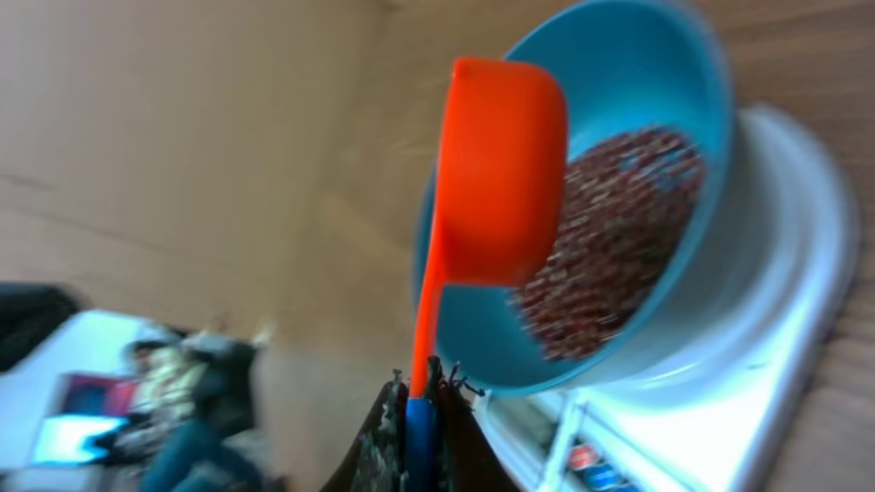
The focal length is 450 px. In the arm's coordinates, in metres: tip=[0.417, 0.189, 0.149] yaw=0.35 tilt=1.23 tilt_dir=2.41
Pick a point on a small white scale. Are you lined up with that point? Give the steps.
Small white scale: at (685, 422)
Going straight down, the gripper lands at: (728, 454)
Gap right in the picture ≈ -0.012 m
Gap up in the picture ≈ 0.013 m
Picture right, in the arm's axes = (cos(yaw), sin(yaw)) = (cos(0.35), sin(0.35)) = (0.939, 0.343)
Picture up, in the arm's axes = (-sin(yaw), cos(yaw)) = (-0.343, 0.939)
Move = gap right × picture right + gap up × picture up = -0.012 × (0.939, 0.343) + 0.013 × (-0.343, 0.939) = (-0.016, 0.008) m
Target = tip + move = (0.417, 0.189) + (-0.016, 0.008) = (0.401, 0.197) m
Distance to move = √((-0.016)² + 0.008²) = 0.018 m
Lined up (within 0.02 m)? 0.018 < 0.02, so yes
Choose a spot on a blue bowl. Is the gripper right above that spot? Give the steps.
Blue bowl: at (630, 53)
Going straight down, the gripper lands at: (728, 454)
Gap right in the picture ≈ 0.034 m (as if seen from straight overhead; perspective puts the point's pixel left of the landing spot)
Gap up in the picture ≈ 0.152 m
Picture right, in the arm's axes = (cos(yaw), sin(yaw)) = (cos(0.35), sin(0.35)) = (0.939, 0.343)
Picture up, in the arm's axes = (-sin(yaw), cos(yaw)) = (-0.343, 0.939)
Move = gap right × picture right + gap up × picture up = 0.034 × (0.939, 0.343) + 0.152 × (-0.343, 0.939) = (-0.020, 0.154) m
Target = tip + move = (0.417, 0.189) + (-0.020, 0.154) = (0.397, 0.343) m
Distance to move = √((-0.020)² + 0.154²) = 0.155 m
Lined up (within 0.02 m)? 0.155 ≥ 0.02, so no
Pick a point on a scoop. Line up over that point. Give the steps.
Scoop: at (502, 156)
Going straight down, the gripper lands at: (728, 454)
Gap right in the picture ≈ 0.029 m (as if seen from straight overhead; perspective puts the point's pixel left of the landing spot)
Gap up in the picture ≈ 0.048 m
Picture right, in the arm's axes = (cos(yaw), sin(yaw)) = (cos(0.35), sin(0.35)) = (0.939, 0.343)
Picture up, in the arm's axes = (-sin(yaw), cos(yaw)) = (-0.343, 0.939)
Move = gap right × picture right + gap up × picture up = 0.029 × (0.939, 0.343) + 0.048 × (-0.343, 0.939) = (0.011, 0.055) m
Target = tip + move = (0.417, 0.189) + (0.011, 0.055) = (0.428, 0.244) m
Distance to move = √(0.011² + 0.055²) = 0.056 m
Lined up before moving (within 0.02 m)? 0.056 ≥ 0.02, so no
